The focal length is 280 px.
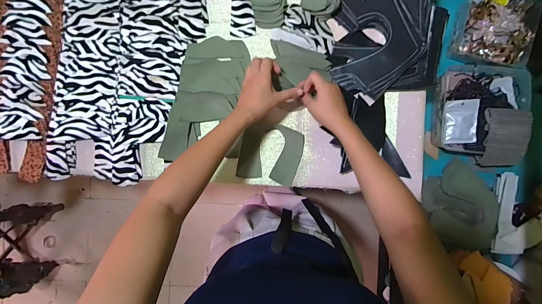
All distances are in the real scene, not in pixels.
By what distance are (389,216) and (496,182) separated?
0.469 metres

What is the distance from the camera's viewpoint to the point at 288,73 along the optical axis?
0.553 m

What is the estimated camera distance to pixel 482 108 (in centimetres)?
61.7

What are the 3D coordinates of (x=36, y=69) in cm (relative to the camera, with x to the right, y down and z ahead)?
(-49.7, -17.4, 58.8)

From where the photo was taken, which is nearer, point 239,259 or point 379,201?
point 379,201

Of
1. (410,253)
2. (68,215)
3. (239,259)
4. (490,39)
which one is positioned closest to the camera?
(410,253)

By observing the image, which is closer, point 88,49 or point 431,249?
point 431,249

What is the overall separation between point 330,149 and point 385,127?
0.120 metres

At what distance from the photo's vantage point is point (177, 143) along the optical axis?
0.567 metres

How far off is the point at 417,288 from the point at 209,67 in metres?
0.503

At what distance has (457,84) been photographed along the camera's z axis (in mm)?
639

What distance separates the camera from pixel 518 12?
0.638 m

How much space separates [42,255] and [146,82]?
1353 millimetres

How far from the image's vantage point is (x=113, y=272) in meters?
0.266

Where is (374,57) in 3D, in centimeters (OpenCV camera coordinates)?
(20.5, -18.6, 54.8)

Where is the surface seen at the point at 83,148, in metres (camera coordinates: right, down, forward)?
(-0.399, -0.007, 0.590)

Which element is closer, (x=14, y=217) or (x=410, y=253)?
(x=410, y=253)

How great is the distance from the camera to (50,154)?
0.585 m

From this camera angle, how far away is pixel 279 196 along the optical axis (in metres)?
1.228

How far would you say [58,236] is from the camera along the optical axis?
1.392 metres

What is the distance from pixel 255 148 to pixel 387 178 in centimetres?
27.3

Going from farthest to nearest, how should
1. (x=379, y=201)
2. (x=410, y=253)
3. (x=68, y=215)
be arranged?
(x=68, y=215), (x=379, y=201), (x=410, y=253)

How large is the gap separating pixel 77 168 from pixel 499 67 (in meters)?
0.980
